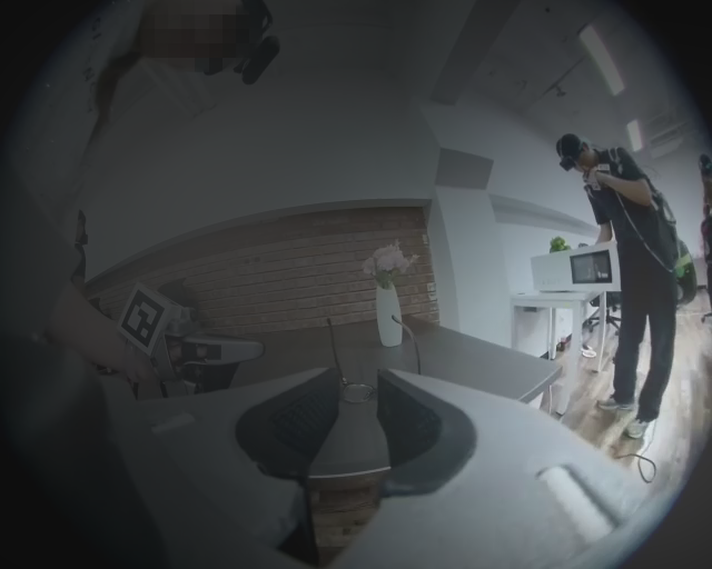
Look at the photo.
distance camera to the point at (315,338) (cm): 71.7
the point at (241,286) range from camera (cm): 91.6
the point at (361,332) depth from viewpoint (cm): 72.2
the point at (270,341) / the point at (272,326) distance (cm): 23.5
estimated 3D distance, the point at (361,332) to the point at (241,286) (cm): 78.2
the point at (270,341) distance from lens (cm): 71.1
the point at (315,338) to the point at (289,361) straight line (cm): 25.3
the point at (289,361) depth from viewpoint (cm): 46.5
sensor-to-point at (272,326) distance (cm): 92.0
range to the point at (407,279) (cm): 100.6
